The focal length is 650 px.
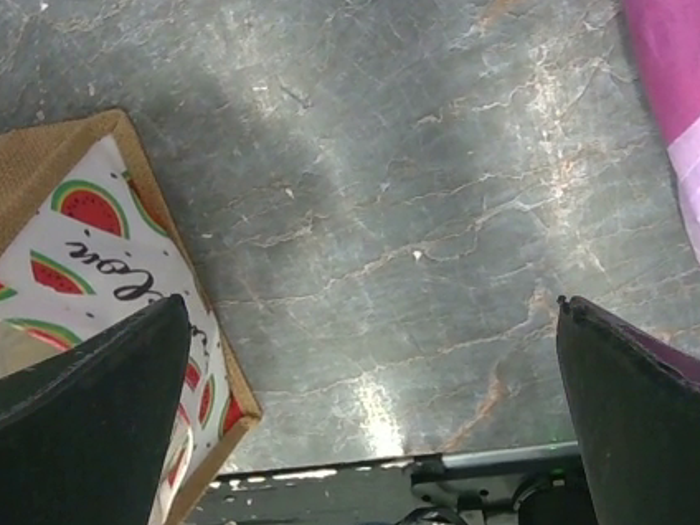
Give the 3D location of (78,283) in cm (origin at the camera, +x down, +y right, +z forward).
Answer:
(0.9, -11.7, 28.4)

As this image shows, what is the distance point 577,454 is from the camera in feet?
1.367

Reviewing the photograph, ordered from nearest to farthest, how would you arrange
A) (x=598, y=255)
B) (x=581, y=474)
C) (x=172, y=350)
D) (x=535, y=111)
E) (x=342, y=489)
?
1. (x=172, y=350)
2. (x=535, y=111)
3. (x=598, y=255)
4. (x=581, y=474)
5. (x=342, y=489)

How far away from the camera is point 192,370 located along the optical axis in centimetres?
30.0

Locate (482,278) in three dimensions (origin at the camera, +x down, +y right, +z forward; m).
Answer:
(0.009, 0.076, 0.364)

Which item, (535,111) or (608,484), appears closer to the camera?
(608,484)

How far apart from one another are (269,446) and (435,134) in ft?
0.833

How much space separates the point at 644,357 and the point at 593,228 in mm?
250

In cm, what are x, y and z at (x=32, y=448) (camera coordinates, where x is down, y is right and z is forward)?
(2.4, -4.0, 8.4)

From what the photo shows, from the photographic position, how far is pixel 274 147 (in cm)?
34.5

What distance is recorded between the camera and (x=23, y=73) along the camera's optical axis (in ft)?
1.142

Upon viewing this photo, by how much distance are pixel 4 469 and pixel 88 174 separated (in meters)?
0.277

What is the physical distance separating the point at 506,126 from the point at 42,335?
0.747ft

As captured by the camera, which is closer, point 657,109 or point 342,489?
point 657,109

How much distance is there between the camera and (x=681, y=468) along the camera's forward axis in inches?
3.51

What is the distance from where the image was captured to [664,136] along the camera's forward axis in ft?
0.875

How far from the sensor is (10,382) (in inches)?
3.84

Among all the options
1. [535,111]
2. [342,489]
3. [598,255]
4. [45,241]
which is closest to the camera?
[45,241]

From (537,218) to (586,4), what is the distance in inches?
4.32

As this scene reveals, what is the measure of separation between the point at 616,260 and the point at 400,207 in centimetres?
12.1

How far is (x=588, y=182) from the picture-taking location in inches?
12.85

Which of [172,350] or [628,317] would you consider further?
[628,317]

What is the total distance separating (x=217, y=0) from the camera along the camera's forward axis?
1.025 feet
